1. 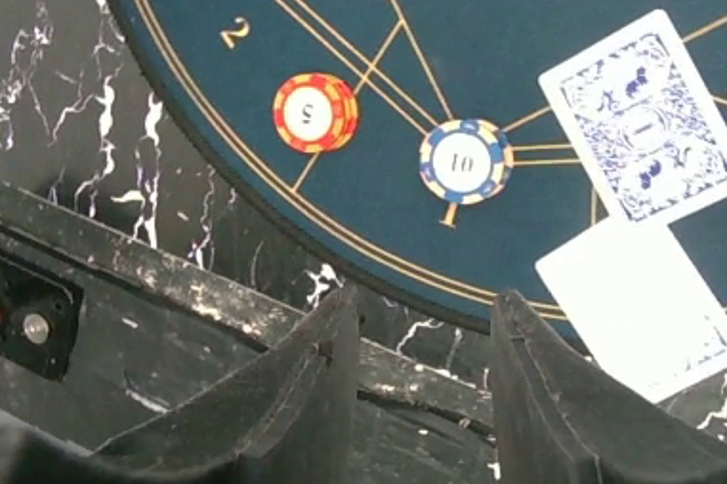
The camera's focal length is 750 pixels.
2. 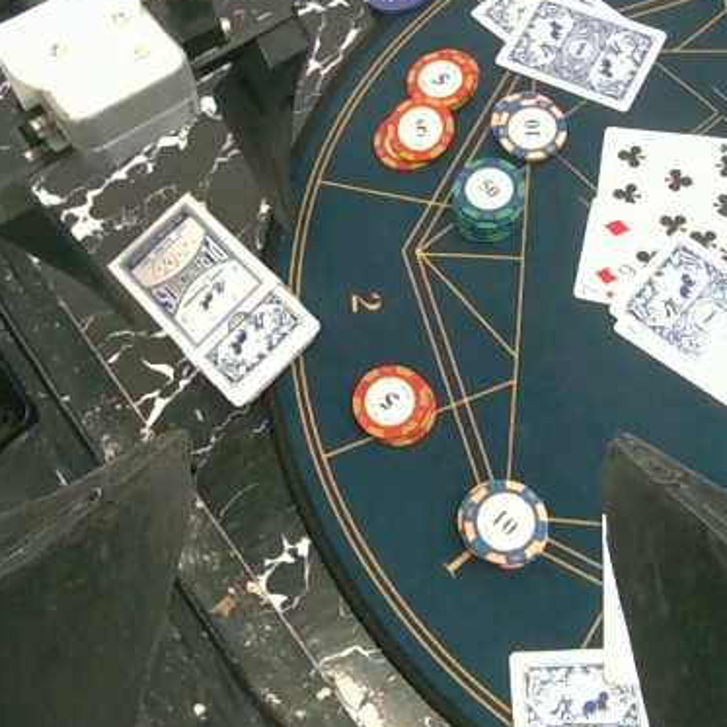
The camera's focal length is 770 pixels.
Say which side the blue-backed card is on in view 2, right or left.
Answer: right
